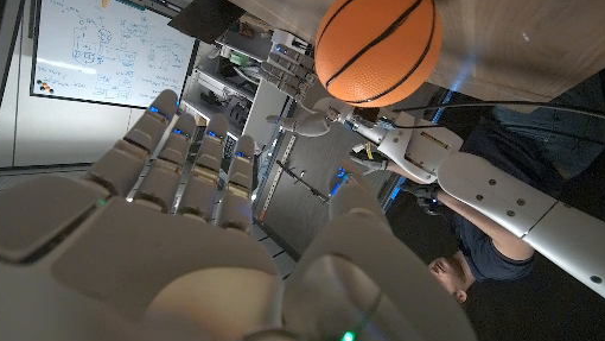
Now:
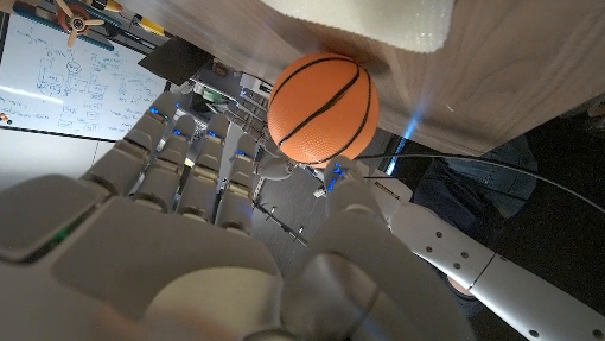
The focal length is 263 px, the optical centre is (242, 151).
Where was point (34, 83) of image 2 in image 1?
[70, 53]
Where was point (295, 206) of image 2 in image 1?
[326, 169]
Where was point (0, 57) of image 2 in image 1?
[37, 28]
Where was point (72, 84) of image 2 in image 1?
[105, 52]
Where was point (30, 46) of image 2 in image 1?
[63, 15]
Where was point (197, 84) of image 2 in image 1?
[224, 48]
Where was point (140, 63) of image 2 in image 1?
[169, 24]
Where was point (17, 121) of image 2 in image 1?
[57, 90]
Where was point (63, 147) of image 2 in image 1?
[100, 114]
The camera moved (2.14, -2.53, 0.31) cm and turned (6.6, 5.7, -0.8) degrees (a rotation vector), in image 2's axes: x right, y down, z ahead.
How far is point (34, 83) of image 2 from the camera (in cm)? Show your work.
Match in image 1: (70, 53)
Lens distortion: small, but non-square pixels can throw off triangulation
Estimated depth ≈ 181.2 cm
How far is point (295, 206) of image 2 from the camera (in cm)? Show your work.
Match in image 1: (326, 169)
Lens distortion: small
With the camera's turn undone = (326, 169) rotated by (-6.6, -5.7, 0.8) degrees = (298, 200)
Shift in y = 200 - 206 = -6 px, too small to triangulate
Estimated depth ≈ 231.9 cm
